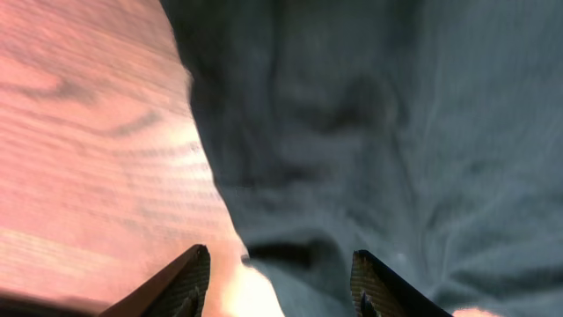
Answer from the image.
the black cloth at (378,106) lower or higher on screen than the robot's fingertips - Higher
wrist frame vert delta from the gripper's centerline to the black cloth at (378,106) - 4 centimetres up
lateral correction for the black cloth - Right
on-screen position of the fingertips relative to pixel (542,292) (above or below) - Above
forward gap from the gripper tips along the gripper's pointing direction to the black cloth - 5 centimetres
